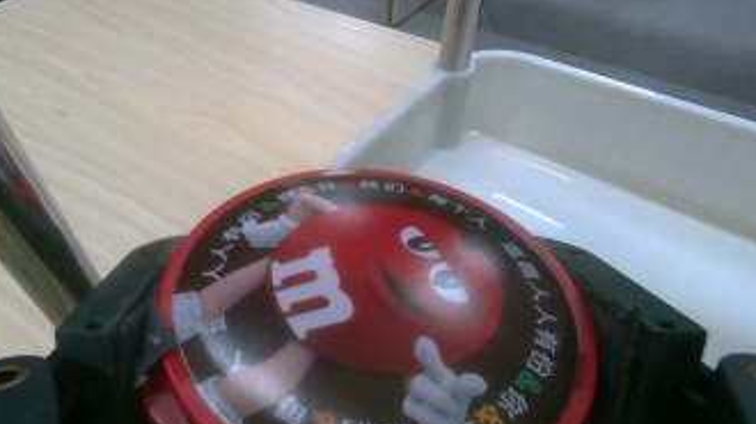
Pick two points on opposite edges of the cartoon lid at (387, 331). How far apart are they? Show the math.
Physical size ≈ 6.2 cm
Opposite edges: (175, 331), (587, 331)
Size in the image = 587 - 175 = 412 px
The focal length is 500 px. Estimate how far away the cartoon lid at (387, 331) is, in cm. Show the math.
Depth = focal length × physical size / size in the image = 500 × 6.2 / 412 = 7.5 cm
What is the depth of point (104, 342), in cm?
6.5
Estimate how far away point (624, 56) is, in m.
1.548
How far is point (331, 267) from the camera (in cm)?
8.1
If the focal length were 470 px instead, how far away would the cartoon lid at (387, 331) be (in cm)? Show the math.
Depth = focal length × physical size / size in the image = 470 × 6.2 / 412 = 7.1 cm
